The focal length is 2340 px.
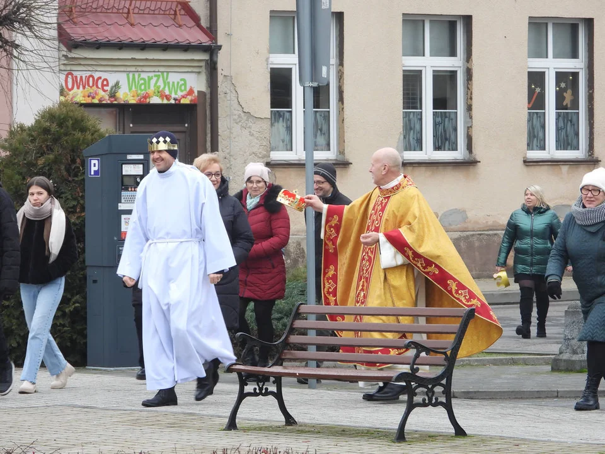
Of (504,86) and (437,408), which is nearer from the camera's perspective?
(437,408)

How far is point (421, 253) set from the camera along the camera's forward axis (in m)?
16.6

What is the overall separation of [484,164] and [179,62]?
7041mm

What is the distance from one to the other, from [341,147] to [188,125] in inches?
124

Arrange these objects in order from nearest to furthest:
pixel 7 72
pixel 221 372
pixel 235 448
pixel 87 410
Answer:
pixel 235 448, pixel 87 410, pixel 221 372, pixel 7 72

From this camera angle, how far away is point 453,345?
13238 mm

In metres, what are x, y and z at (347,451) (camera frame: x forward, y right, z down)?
(12.02, 0.23, 1.15)

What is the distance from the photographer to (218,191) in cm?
1848

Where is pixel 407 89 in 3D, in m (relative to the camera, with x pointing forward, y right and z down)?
(42.26, 1.90, -2.48)

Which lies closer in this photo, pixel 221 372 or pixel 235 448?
pixel 235 448

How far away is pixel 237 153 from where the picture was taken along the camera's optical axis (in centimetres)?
3957

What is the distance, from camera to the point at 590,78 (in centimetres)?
4422

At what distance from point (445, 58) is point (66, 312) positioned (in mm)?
21666

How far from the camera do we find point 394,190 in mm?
17236

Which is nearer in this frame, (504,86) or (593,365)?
(593,365)

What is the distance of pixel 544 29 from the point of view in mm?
43815

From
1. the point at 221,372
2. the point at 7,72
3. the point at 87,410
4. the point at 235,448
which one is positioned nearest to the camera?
the point at 235,448

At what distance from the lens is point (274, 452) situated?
443 inches

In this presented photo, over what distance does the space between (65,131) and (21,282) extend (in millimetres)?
3971

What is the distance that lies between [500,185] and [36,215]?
2483cm

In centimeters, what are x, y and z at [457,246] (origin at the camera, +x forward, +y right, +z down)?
(4118, 274, 35)

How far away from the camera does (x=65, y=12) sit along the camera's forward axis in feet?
120

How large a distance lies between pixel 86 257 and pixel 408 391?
9186 mm
